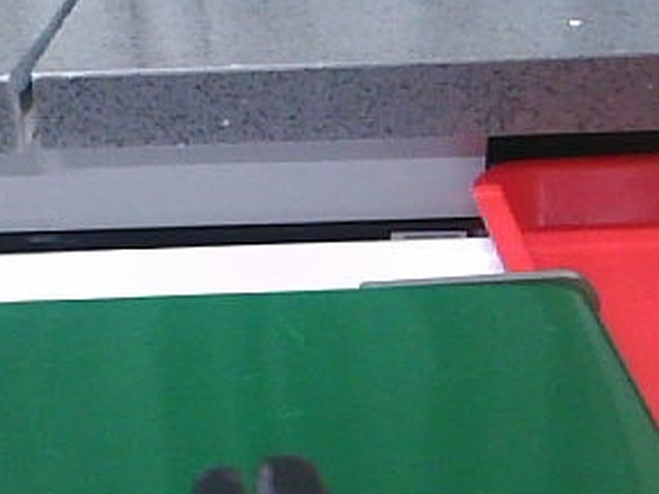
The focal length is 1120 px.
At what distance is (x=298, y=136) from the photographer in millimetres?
532

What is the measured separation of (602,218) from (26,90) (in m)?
0.285

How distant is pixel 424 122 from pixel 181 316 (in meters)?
0.205

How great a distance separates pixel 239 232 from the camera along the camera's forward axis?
22.50 inches

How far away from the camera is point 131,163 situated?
0.543 m

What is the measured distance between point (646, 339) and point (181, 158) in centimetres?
22.7

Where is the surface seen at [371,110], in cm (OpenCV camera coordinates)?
(2.0, -6.3, 52.8)

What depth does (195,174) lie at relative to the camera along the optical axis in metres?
0.550

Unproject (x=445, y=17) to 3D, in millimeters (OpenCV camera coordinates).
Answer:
(59, -117, 582)

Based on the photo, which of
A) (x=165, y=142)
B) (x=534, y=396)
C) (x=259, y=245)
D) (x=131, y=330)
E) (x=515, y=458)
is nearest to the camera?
(x=515, y=458)

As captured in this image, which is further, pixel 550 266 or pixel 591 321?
pixel 550 266

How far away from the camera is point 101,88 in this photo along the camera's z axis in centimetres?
51.5

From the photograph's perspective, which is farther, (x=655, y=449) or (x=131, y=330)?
(x=131, y=330)

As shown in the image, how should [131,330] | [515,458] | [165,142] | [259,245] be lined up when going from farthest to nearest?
[259,245] > [165,142] > [131,330] > [515,458]

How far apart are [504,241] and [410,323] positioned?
151mm

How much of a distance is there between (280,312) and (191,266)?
187mm

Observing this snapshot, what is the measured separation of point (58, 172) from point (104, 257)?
48mm

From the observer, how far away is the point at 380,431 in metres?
0.313

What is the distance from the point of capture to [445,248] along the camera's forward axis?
560mm

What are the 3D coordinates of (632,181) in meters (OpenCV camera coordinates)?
(0.145, -0.031, 0.556)

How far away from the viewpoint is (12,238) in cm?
56.8

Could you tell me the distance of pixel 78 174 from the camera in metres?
0.546
